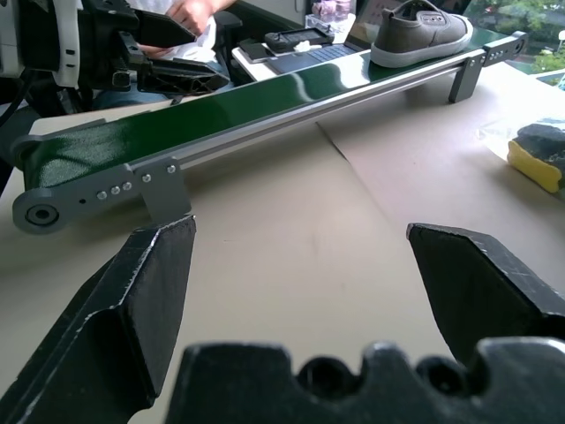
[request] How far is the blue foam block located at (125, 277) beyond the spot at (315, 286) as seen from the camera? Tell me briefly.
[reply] I can't tell, because I don't see any blue foam block.
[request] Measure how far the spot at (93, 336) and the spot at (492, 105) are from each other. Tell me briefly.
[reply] ~59.2 cm
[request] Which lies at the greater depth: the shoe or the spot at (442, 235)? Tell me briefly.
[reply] The shoe is deeper.
